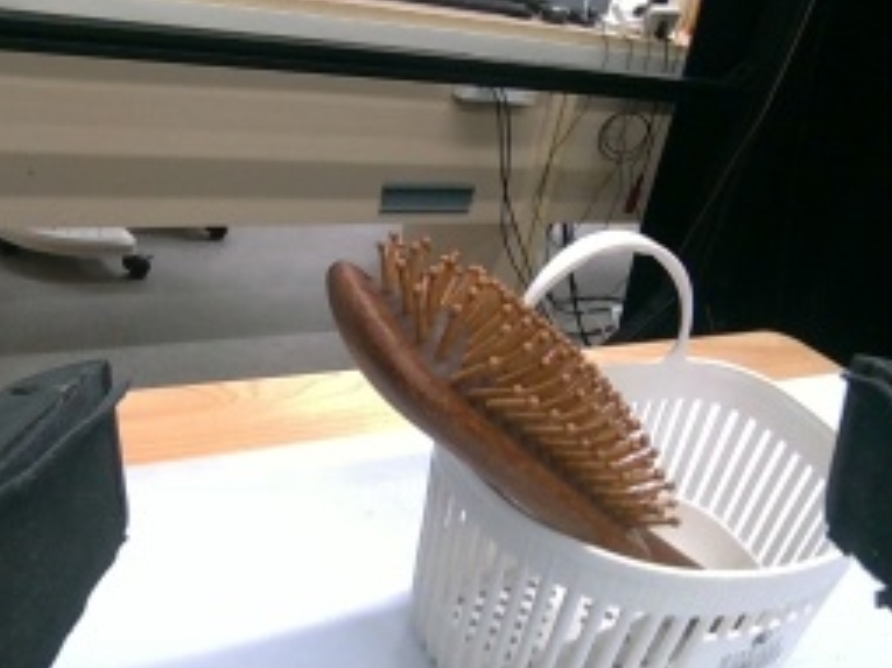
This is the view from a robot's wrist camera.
### Starting at the middle of the photo, does the path to the basket near (x=610, y=652) head away from or towards the right border?
Towards

### Is a rightward sweep from the image centre the one that risks meeting the basket near (x=610, y=652)?
Yes

